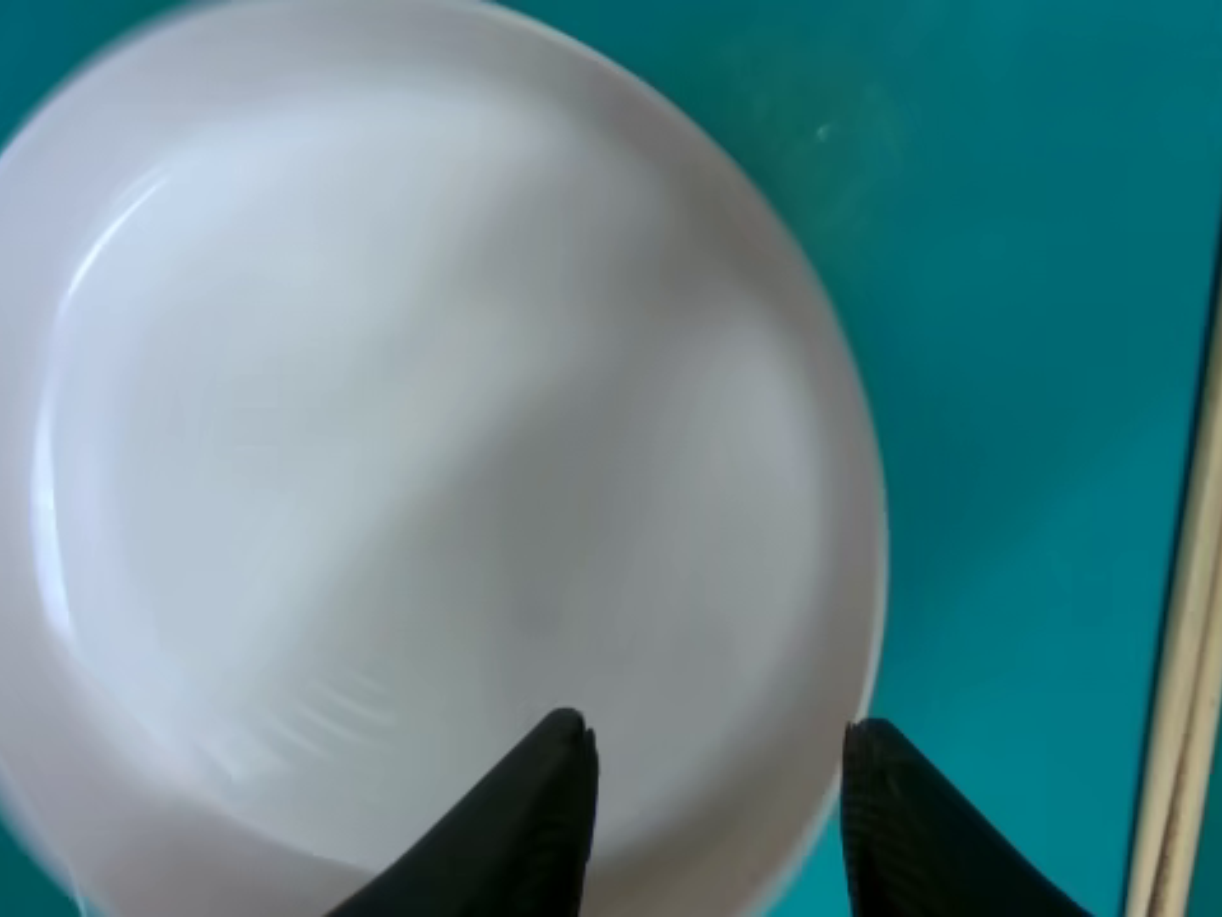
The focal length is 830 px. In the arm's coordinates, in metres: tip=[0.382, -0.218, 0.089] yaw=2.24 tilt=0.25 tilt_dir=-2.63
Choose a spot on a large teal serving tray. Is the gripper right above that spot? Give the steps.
Large teal serving tray: at (983, 141)
Spot straight below the gripper: (703, 541)
Error right in the picture ≈ 0.057 m
Error up in the picture ≈ 0.083 m
Picture right, in the arm's axes = (cos(yaw), sin(yaw)) = (cos(2.24), sin(2.24)) = (-0.620, 0.784)
Picture up, in the arm's axes = (-sin(yaw), cos(yaw)) = (-0.784, -0.620)
Move = error right × picture right + error up × picture up = 0.057 × (-0.620, 0.784) + 0.083 × (-0.784, -0.620) = (-0.100, -0.007) m
New position = tip + move = (0.382, -0.218) + (-0.100, -0.007) = (0.282, -0.225) m
Length of the move = √((-0.100)² + (-0.007)²) = 0.100 m
Lined up (within 0.02 m)? 0.100 ≥ 0.02, so no
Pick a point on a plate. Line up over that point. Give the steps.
Plate: at (395, 457)
Spot straight below the gripper: (703, 541)
Error right in the picture ≈ -0.063 m
Error up in the picture ≈ 0.019 m
Picture right, in the arm's axes = (cos(yaw), sin(yaw)) = (cos(2.24), sin(2.24)) = (-0.620, 0.784)
Picture up, in the arm's axes = (-sin(yaw), cos(yaw)) = (-0.784, -0.620)
Move = error right × picture right + error up × picture up = -0.063 × (-0.620, 0.784) + 0.019 × (-0.784, -0.620) = (0.024, -0.061) m
New position = tip + move = (0.382, -0.218) + (0.024, -0.061) = (0.406, -0.279) m
Length of the move = √(0.024² + (-0.061)²) = 0.066 m
Lined up before moving (within 0.02 m)? 0.066 ≥ 0.02, so no
